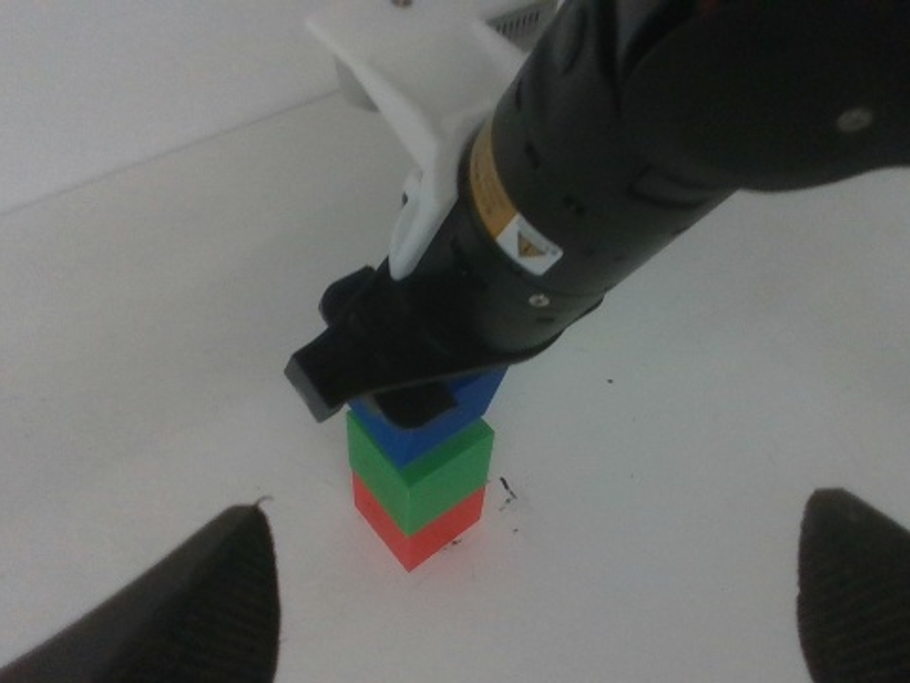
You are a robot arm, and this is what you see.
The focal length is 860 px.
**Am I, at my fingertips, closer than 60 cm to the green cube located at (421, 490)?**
Yes.

